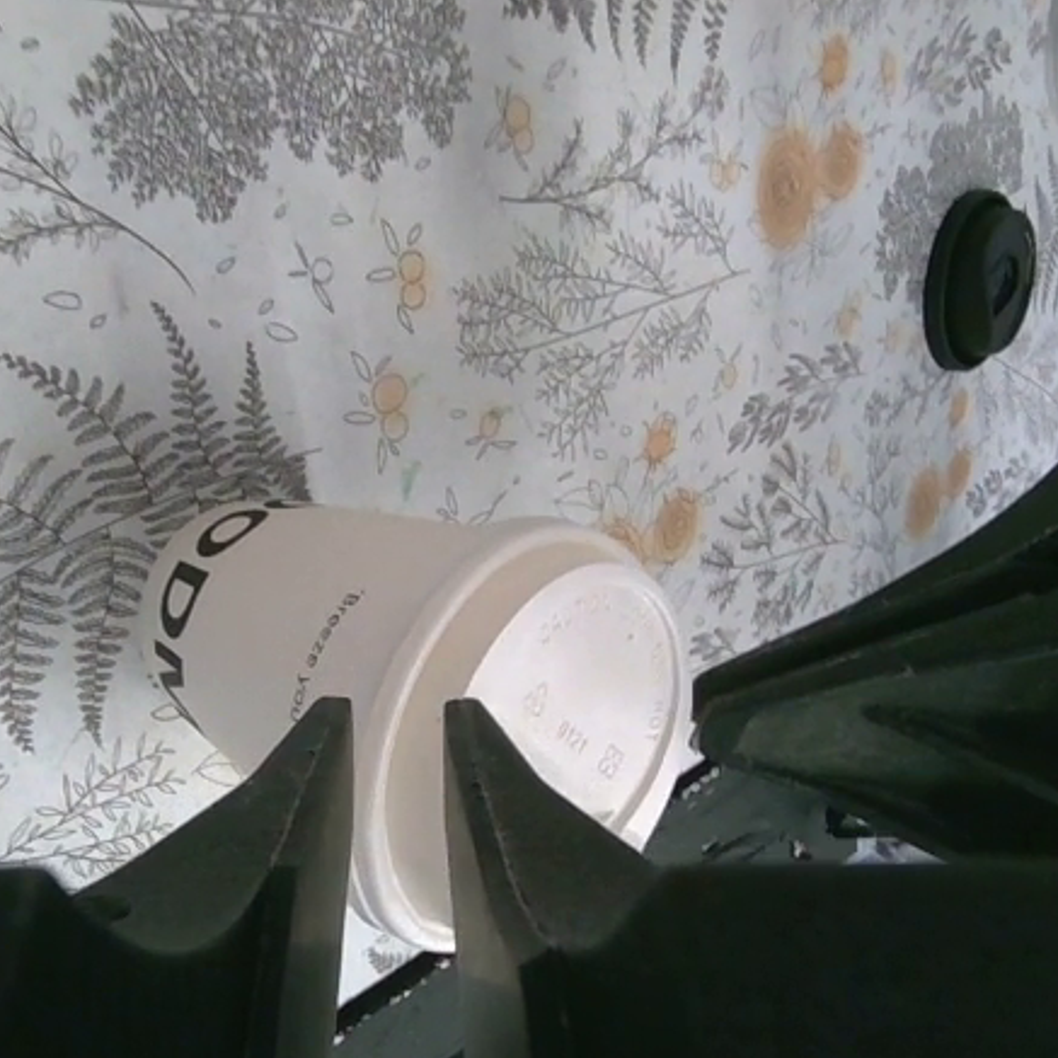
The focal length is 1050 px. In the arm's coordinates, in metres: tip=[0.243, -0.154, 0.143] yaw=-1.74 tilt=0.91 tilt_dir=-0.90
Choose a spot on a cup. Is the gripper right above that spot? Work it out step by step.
Cup: at (315, 604)
Spot straight below the gripper: (41, 545)
Offset right in the image ≈ 0.025 m
Offset up in the image ≈ -0.002 m
Image right, in the arm's axes = (cos(yaw), sin(yaw)) = (cos(-1.74), sin(-1.74)) = (-0.168, -0.986)
Image up, in the arm's axes = (-sin(yaw), cos(yaw)) = (0.986, -0.168)
Move = offset right × image right + offset up × image up = 0.025 × (-0.168, -0.986) + (-0.002) × (0.986, -0.168) = (-0.006, -0.024) m
Goal = tip + move = (0.243, -0.154) + (-0.006, -0.024) = (0.237, -0.178) m
Length of the move = √((-0.006)² + (-0.024)²) = 0.025 m
Lined up (within 0.02 m)? 0.025 ≥ 0.02, so no
